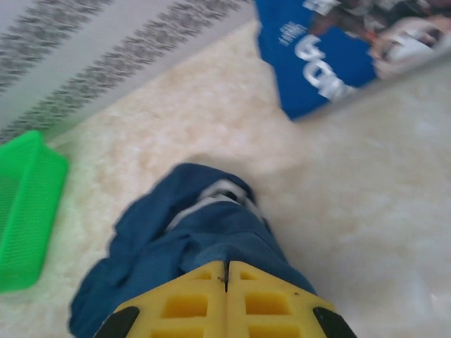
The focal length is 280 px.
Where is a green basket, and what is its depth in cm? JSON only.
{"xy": [21, 211], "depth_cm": 55.4}
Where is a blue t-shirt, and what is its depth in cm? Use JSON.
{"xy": [317, 63], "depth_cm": 32.7}
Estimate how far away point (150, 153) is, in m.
0.537
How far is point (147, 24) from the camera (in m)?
0.513
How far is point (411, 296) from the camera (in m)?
0.256
